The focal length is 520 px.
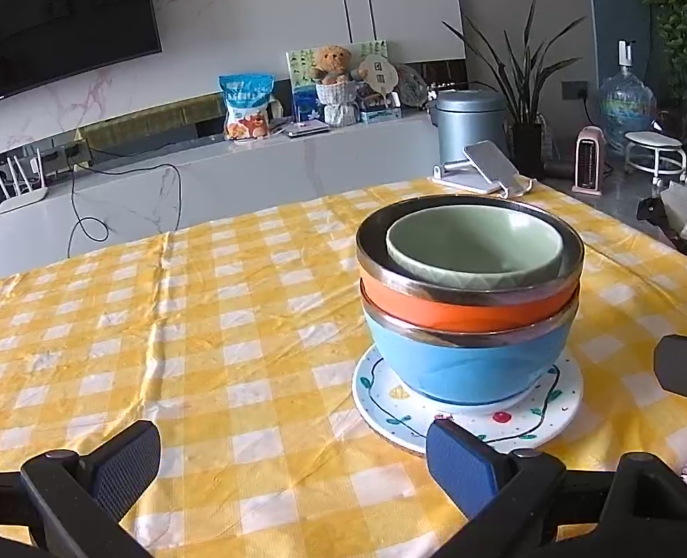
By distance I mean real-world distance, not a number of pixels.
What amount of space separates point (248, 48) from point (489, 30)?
978 mm

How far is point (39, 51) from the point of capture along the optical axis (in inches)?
54.41

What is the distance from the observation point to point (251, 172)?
5.313 feet

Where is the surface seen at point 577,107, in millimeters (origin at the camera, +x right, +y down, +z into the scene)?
(1106, -804, 2157)

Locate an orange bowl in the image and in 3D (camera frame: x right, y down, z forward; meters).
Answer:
(463, 314), at (0.054, 0.015, 0.227)

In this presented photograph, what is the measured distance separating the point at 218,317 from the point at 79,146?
153.0 centimetres

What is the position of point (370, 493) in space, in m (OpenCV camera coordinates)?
(0.016, 0.112, 0.255)

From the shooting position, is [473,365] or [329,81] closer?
[473,365]

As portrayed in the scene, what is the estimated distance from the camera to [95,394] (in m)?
0.355

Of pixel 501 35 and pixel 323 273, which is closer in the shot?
pixel 323 273

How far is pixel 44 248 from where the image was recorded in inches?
58.57

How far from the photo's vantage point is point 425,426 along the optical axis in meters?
0.279

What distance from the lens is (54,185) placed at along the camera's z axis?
5.153 feet

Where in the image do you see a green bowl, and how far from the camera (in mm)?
[477,252], 298 mm

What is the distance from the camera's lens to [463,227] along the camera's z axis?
11.85 inches

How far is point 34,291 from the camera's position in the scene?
0.549 m

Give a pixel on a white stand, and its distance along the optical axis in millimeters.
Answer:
(487, 169), 636 millimeters

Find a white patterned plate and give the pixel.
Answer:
[470,418]

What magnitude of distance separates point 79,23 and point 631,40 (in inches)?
94.09

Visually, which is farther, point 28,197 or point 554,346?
point 28,197

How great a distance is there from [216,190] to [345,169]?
0.435m

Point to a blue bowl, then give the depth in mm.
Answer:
(463, 366), 239 mm
